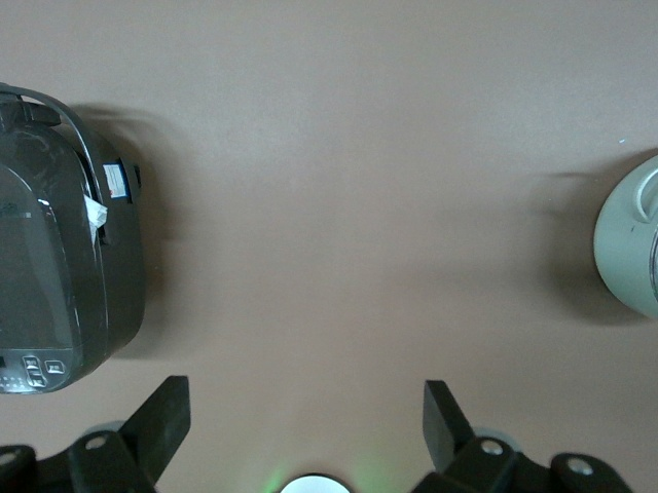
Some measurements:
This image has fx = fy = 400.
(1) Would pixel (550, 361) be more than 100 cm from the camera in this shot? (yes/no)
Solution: No.
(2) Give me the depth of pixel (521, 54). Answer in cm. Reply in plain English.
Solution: Pixel (521, 54) lies at roughly 54.5 cm from the camera.
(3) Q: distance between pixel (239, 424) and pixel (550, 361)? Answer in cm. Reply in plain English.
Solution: As the crow flies, pixel (239, 424) to pixel (550, 361) is 53.5 cm.
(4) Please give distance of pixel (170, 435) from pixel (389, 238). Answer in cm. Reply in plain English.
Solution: Measured point to point, pixel (170, 435) and pixel (389, 238) are 50.4 cm apart.
